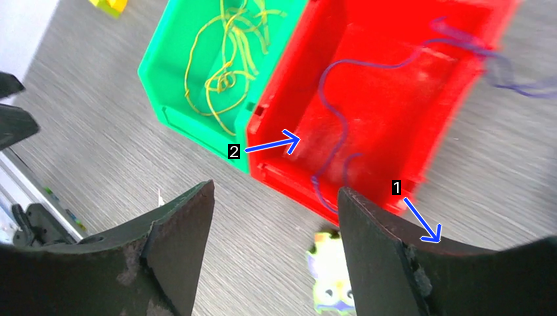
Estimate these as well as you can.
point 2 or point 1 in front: point 1
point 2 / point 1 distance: 206 millimeters
